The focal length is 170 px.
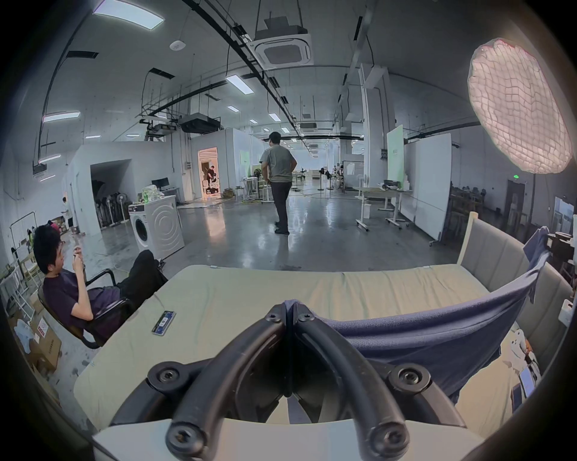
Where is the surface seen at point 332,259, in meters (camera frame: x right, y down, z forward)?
(0.539, 0.341, 2.033)

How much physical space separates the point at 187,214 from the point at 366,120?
21.676 ft

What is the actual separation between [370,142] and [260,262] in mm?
5158

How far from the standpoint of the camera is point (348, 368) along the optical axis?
0.158 ft

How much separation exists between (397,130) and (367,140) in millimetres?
1979

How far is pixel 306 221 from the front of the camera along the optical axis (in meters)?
3.492

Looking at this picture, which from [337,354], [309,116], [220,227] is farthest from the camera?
[309,116]

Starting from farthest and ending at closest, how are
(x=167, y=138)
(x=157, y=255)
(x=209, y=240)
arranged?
(x=167, y=138) > (x=209, y=240) > (x=157, y=255)

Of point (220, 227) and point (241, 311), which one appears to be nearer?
point (241, 311)

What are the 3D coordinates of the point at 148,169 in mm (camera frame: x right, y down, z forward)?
(-5320, -2363, 4783)

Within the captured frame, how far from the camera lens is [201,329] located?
569mm

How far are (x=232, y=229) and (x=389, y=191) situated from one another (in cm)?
310.6

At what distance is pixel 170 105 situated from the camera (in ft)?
11.316

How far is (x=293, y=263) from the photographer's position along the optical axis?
6.551 feet

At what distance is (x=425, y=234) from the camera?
8.316 feet

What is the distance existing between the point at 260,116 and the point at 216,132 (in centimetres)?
200.3

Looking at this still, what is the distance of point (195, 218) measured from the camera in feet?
13.677

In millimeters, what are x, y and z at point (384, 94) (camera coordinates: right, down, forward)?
(3192, -4576, 3914)

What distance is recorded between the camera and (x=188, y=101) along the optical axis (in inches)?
186.53

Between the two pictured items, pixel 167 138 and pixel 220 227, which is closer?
pixel 220 227

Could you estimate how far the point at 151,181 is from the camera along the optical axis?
196.93 inches

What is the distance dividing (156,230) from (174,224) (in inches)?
13.37

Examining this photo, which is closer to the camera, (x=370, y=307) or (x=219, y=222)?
(x=370, y=307)
